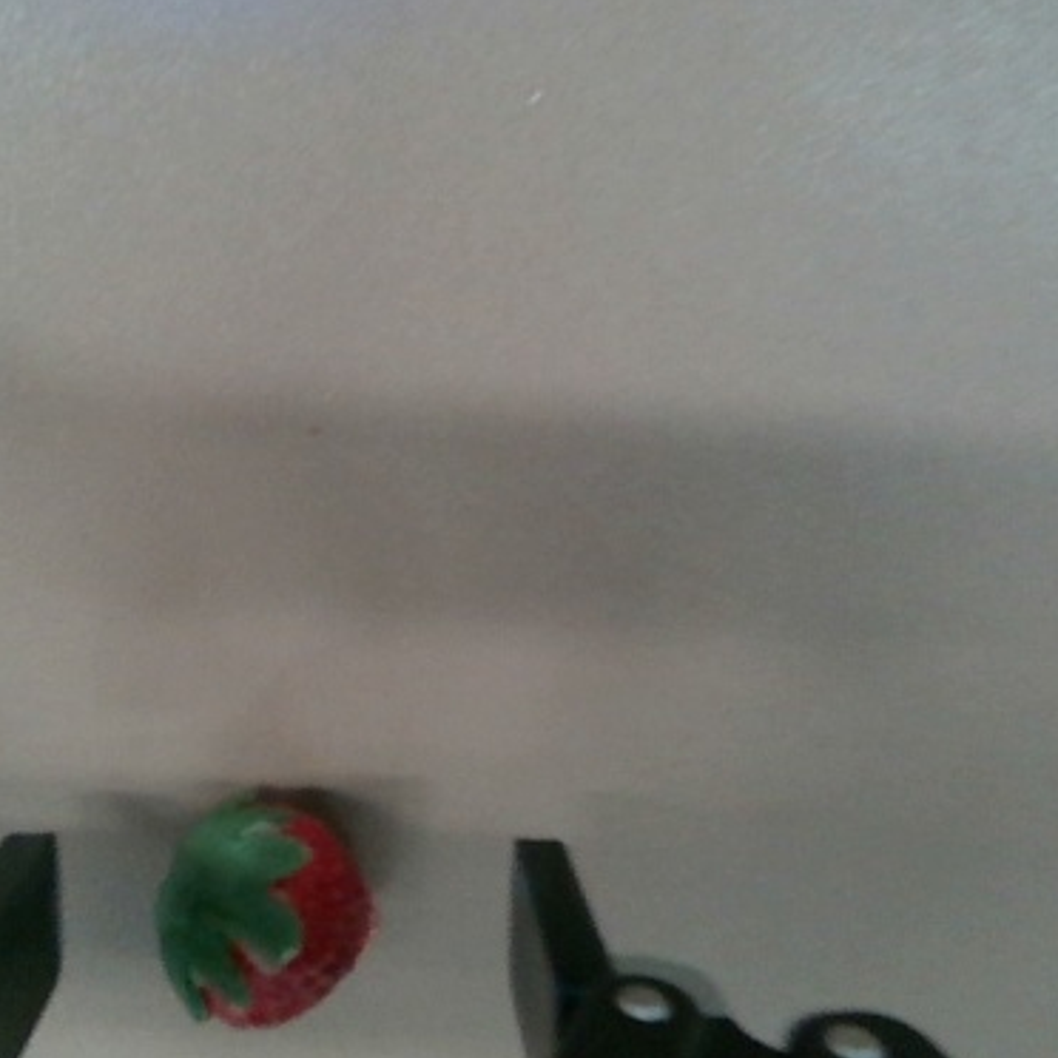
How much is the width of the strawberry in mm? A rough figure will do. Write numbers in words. thirty millimetres
